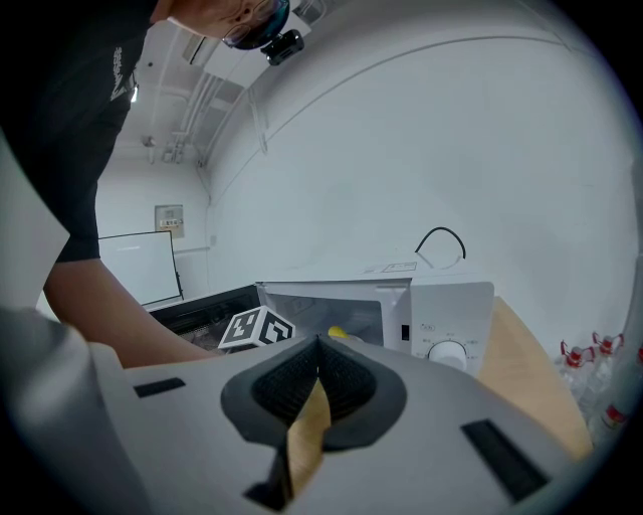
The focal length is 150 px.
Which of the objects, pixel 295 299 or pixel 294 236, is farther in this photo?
pixel 294 236

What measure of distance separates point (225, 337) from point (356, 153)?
86.3 centimetres

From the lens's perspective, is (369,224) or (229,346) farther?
(369,224)

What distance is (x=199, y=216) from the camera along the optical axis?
6.293ft

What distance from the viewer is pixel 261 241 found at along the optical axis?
1218mm

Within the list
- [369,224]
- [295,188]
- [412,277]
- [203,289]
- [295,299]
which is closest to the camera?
[412,277]

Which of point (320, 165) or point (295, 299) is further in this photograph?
point (320, 165)

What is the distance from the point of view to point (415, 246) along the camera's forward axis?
0.580 metres

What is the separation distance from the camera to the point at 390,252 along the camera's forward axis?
0.648 meters

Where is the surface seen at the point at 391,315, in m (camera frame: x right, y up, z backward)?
(0.086, -0.071, -0.170)

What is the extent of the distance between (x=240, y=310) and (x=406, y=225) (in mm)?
665

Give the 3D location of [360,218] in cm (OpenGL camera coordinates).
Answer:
(18.8, 18.9, -71.1)

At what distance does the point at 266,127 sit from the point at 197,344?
1.583 meters

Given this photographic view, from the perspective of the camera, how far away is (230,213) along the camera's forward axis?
154.7 centimetres

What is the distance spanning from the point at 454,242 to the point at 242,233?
5.307ft

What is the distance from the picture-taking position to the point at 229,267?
172.0cm

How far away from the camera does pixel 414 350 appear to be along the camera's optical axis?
0.133m

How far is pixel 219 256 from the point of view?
1907mm

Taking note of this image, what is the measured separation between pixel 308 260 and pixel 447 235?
2.408 ft

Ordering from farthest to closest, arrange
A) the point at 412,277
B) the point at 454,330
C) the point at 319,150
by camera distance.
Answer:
the point at 319,150, the point at 412,277, the point at 454,330

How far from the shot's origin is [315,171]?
823 millimetres

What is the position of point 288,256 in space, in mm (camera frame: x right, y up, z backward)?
(-228, 4, -1043)

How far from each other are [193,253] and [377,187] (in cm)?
246.3
